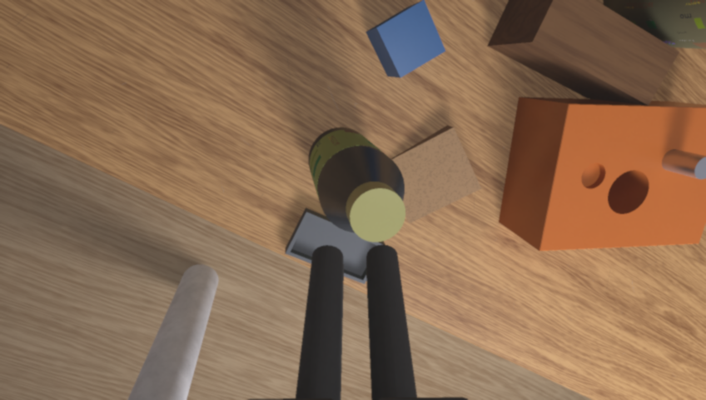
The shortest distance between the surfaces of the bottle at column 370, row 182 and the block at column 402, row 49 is 4.9 cm.
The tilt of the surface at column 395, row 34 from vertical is 90 degrees.
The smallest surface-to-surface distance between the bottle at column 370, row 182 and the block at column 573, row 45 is 12.3 cm.
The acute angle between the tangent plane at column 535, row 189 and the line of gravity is 0 degrees.
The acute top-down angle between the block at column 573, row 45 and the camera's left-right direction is 23 degrees.
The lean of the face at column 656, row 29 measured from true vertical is 5 degrees.
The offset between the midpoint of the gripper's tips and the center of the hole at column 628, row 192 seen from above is 24.2 cm.
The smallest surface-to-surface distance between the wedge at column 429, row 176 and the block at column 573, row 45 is 6.9 cm.
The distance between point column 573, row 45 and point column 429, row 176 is 14.0 cm.
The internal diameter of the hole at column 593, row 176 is 2.0 cm.
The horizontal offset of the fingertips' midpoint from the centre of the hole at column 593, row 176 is 20.7 cm.
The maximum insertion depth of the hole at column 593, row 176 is 0.6 cm.
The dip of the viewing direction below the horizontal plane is 69 degrees.
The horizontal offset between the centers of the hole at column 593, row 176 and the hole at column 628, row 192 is 3.8 cm.
